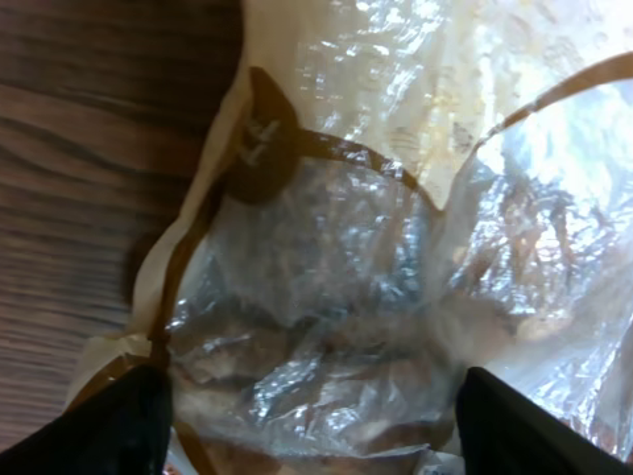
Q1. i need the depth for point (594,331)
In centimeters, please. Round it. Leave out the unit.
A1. 12

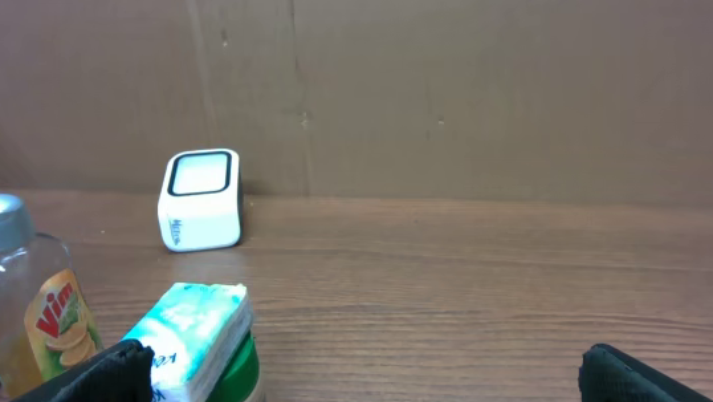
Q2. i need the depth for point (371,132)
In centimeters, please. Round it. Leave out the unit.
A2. 61

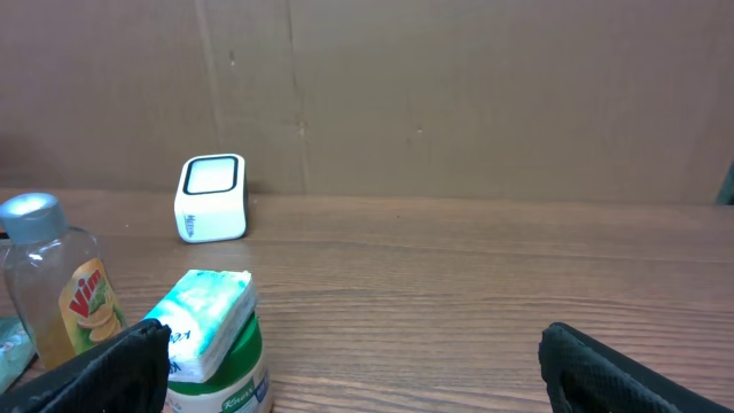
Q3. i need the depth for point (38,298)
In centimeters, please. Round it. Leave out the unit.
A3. 25

